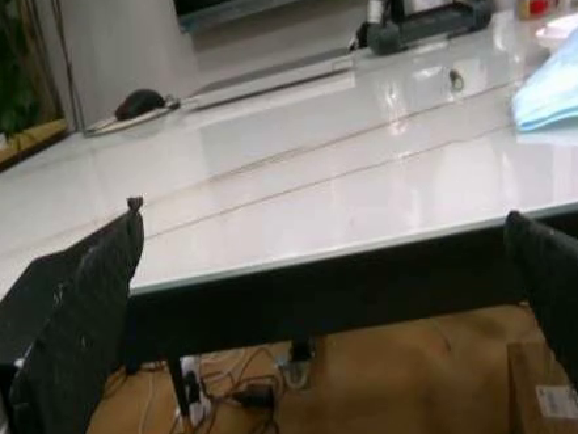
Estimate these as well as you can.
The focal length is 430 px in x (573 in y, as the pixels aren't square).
The real-world distance between point (28,317) and point (144,428) is approximately 4.8 ft.
The real-world distance between point (57,55) and point (392,350) is approximately 7.8 ft.
The real-world distance between point (528,203) and point (366,93) is approximately 1.0 ft.
The range from the camera to point (366,93) is 1.6 ft.
